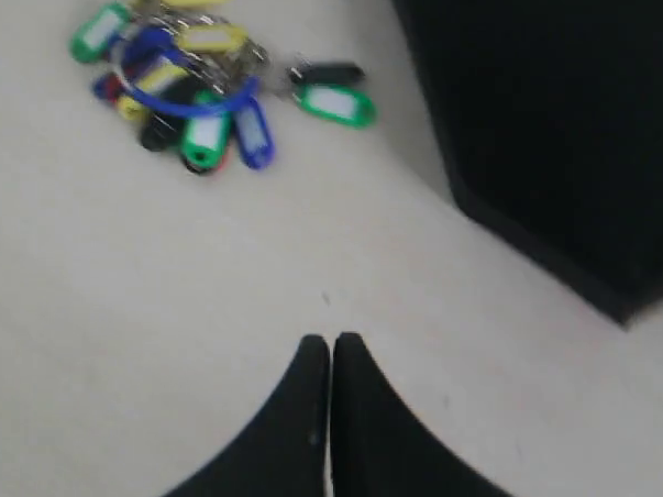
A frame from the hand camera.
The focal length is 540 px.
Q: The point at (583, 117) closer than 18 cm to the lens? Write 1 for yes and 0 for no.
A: 0
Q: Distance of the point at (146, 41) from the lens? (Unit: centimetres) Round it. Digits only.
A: 34
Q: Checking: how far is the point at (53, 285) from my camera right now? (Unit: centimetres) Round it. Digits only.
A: 30
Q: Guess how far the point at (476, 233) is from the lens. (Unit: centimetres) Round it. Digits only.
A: 31
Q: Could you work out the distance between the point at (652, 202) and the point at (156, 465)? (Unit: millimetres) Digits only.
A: 273
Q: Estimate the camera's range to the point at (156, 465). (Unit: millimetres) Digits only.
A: 263
